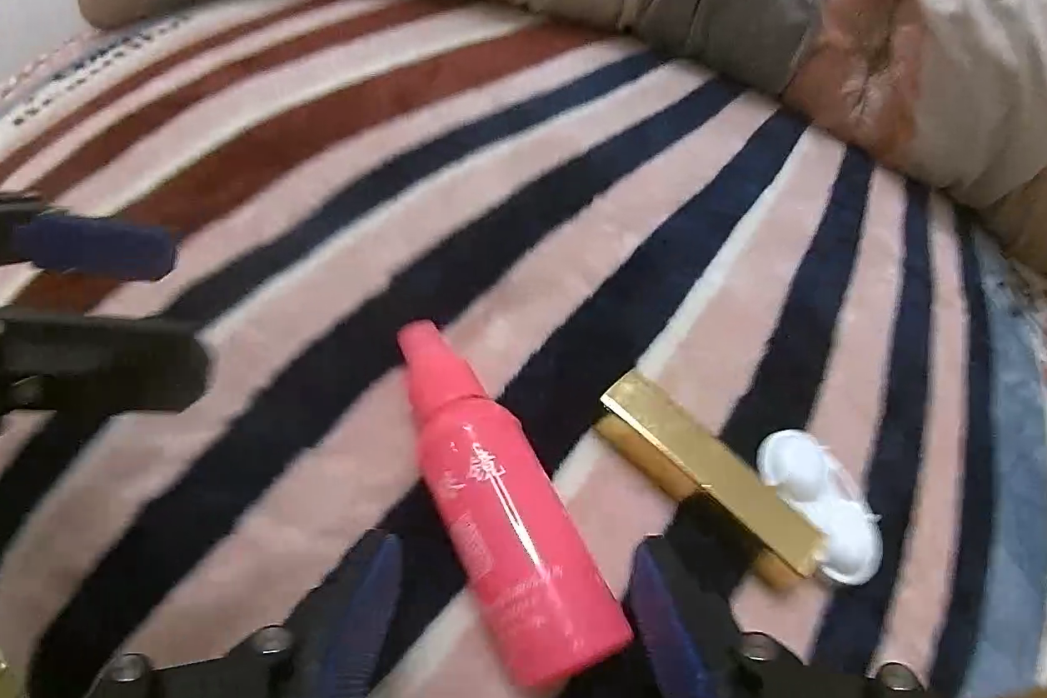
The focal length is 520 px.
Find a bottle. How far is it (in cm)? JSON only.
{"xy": [553, 615], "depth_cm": 11.5}
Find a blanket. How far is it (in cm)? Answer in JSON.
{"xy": [354, 163], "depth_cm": 24.1}
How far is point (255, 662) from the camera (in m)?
0.07
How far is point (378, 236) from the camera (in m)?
0.21
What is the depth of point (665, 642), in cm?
9.1
